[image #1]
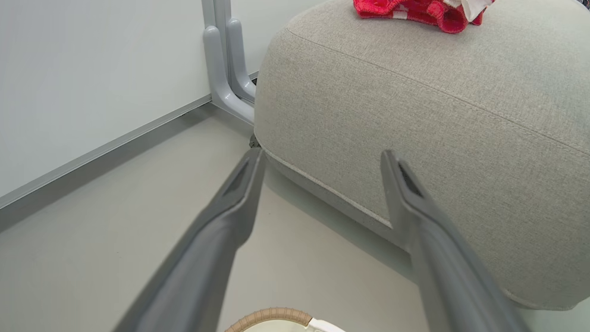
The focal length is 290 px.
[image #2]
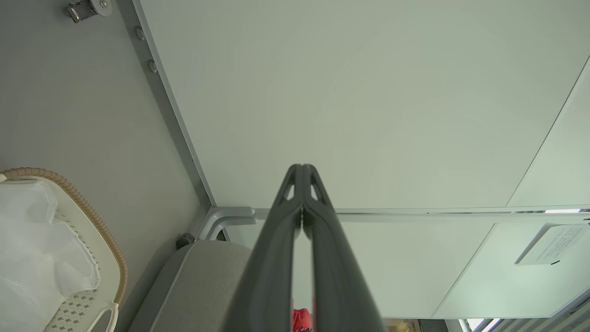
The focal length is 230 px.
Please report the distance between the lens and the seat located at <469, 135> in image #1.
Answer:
The seat located at <469, 135> in image #1 sits about 12.1 in away.
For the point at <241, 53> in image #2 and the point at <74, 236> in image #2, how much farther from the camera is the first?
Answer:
By about 8.8 in.
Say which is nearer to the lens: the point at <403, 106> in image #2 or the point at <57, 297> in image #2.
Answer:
Should be the point at <57, 297> in image #2.
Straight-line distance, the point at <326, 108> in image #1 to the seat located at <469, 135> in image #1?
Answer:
About 7.0 in, straight-line.
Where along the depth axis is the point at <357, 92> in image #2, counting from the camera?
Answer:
The depth is 24.8 in.
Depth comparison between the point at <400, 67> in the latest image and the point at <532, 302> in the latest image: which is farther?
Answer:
The point at <532, 302> in the latest image, I'd say.
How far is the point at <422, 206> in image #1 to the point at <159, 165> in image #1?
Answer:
Close to 25.1 in.
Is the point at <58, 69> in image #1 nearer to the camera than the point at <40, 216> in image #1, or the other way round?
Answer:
The point at <58, 69> in image #1 is closer.
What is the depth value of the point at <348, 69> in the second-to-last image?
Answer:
Its depth is about 14.3 in.
